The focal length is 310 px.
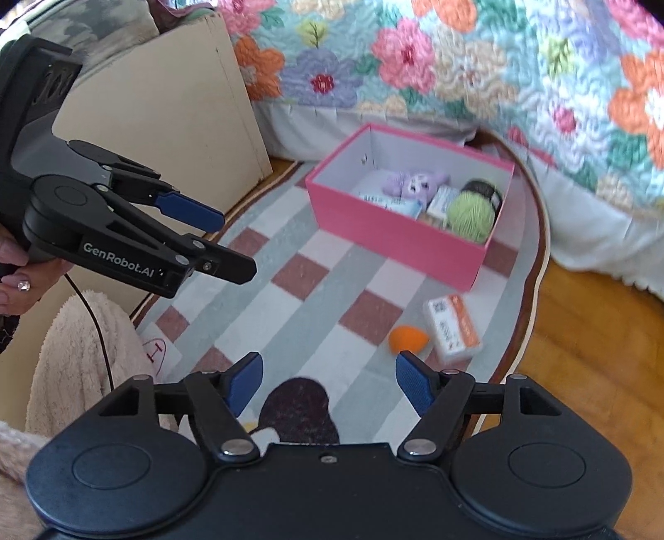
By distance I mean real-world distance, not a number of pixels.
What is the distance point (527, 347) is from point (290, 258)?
0.394 metres

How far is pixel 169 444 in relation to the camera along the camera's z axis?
0.053m

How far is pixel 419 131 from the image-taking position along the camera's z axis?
53.6 centimetres

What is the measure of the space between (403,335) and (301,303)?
0.161 m

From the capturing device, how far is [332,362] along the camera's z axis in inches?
15.77

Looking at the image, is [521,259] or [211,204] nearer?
[521,259]

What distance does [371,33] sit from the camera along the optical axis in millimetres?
426

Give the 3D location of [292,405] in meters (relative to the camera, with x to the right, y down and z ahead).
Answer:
(-0.045, 0.150, 0.376)

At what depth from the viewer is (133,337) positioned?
359 millimetres

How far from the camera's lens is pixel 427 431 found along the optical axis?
0.062m

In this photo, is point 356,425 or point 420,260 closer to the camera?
point 356,425

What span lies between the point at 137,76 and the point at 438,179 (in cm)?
53.1

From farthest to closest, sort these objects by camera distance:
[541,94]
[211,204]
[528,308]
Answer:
1. [211,204]
2. [528,308]
3. [541,94]

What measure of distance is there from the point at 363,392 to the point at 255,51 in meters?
0.626

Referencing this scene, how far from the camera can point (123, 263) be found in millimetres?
107

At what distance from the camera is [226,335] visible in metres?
0.444

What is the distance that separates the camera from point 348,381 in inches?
15.12

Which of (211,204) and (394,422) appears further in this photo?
(211,204)

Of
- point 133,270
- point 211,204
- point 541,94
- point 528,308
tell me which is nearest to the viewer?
point 133,270

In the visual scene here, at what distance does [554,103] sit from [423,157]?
0.878ft

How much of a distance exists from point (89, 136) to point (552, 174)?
0.682 meters

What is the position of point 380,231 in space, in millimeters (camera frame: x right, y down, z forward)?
(75, -80, 436)

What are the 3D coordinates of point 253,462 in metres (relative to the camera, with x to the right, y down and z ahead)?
(-0.015, 0.035, 0.054)
